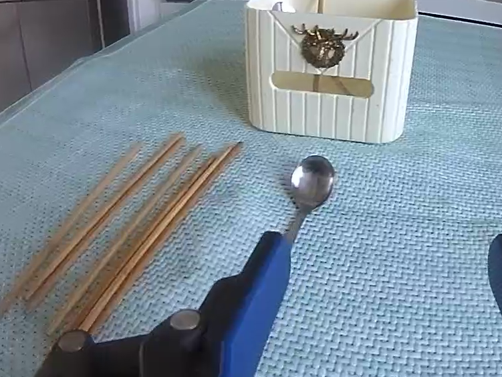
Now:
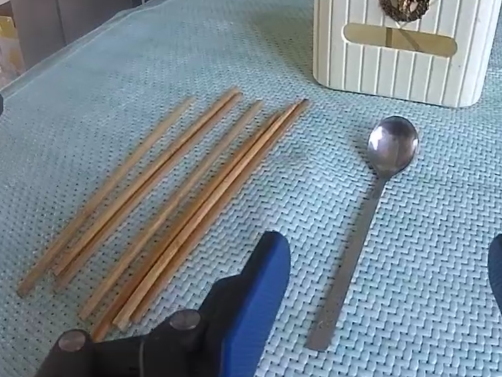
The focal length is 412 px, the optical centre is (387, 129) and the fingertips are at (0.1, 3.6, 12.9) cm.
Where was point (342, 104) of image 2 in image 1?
[273, 145]
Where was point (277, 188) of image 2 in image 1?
[211, 223]
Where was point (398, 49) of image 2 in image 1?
[320, 93]
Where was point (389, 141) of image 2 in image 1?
[309, 178]
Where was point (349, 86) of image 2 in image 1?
[280, 128]
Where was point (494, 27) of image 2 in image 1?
[409, 68]
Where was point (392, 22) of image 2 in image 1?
[313, 69]
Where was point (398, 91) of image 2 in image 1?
[324, 131]
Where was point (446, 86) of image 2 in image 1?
[367, 125]
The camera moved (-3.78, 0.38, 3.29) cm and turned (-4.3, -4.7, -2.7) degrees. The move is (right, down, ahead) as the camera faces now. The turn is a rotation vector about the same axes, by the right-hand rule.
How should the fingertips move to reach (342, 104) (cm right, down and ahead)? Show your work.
In image 1: (273, 145)
Lens distortion: too large to triangulate
Depth by eye ≈ 35.2 cm
Right of the camera = (x - centre x) * depth / focal length = (342 - 387) * 35.2 / 412 = -3.8 cm
Down from the camera = (y - centre y) * depth / focal length = (104 - 129) * 35.2 / 412 = -2.1 cm
Offset = (right, down, depth) - fingertips = (-3.8, -2.1, 35.2) - (0.1, 3.6, 12.9) = (-3.9, -5.7, 22.3) cm
Between the fingers? no
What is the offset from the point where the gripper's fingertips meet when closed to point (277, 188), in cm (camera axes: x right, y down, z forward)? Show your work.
In image 1: (211, 223)
Lens distortion: too large to triangulate
Depth by eye ≈ 25.7 cm
Right of the camera ≈ -7.1 cm
Down from the camera ≈ 3.8 cm
Offset = (right, down, depth) - fingertips = (-7.1, 3.8, 25.7) - (0.1, 3.6, 12.9) = (-7.2, 0.2, 12.8) cm
Between the fingers? no
